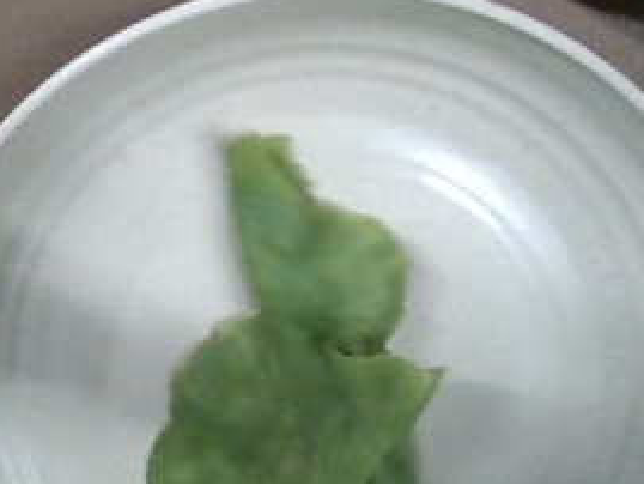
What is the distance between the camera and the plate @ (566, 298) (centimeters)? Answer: 22.3
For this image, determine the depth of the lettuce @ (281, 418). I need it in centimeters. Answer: 20.9
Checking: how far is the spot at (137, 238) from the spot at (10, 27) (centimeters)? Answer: 5.7
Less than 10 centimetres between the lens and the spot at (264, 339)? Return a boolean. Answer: false
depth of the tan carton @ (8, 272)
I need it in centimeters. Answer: not visible
